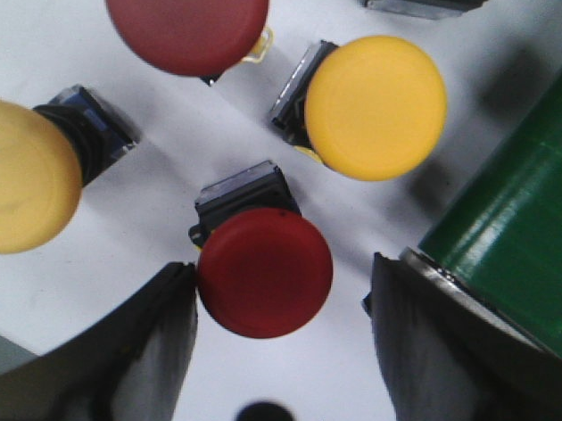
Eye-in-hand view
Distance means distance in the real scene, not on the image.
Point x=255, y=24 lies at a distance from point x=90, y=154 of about 7.1 centimeters.
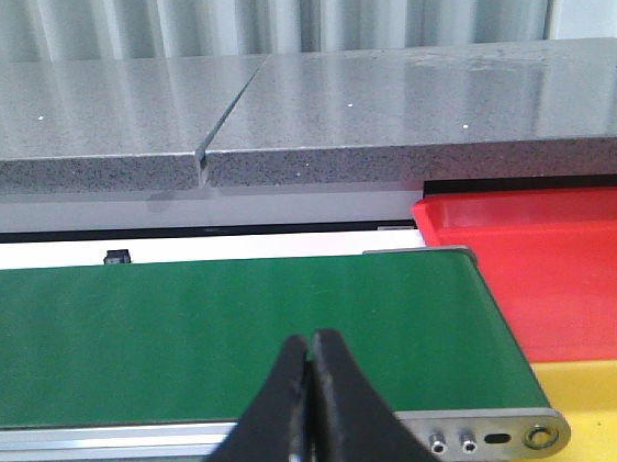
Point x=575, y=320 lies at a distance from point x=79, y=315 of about 35.7 centimeters.
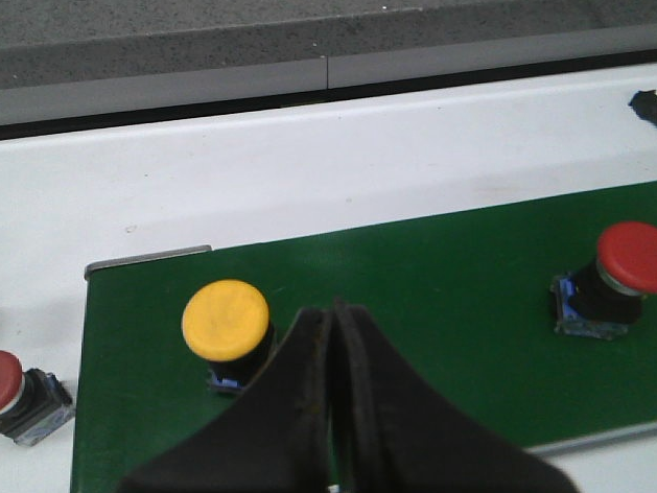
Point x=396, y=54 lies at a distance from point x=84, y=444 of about 37.1 centimeters.
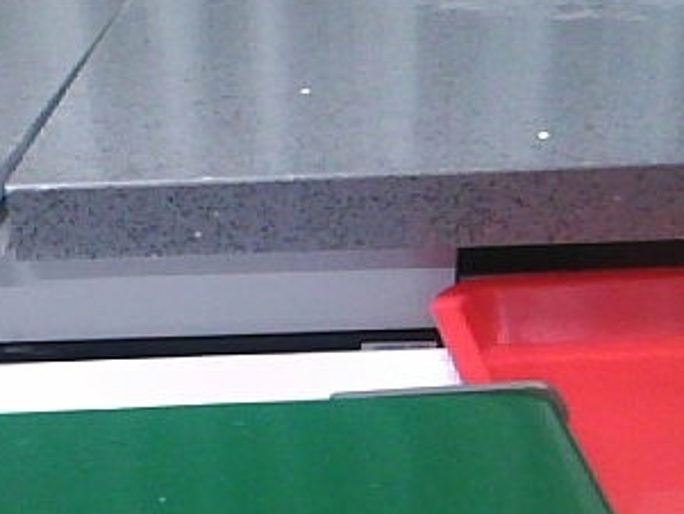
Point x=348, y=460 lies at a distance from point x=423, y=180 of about 21.0 centimeters.
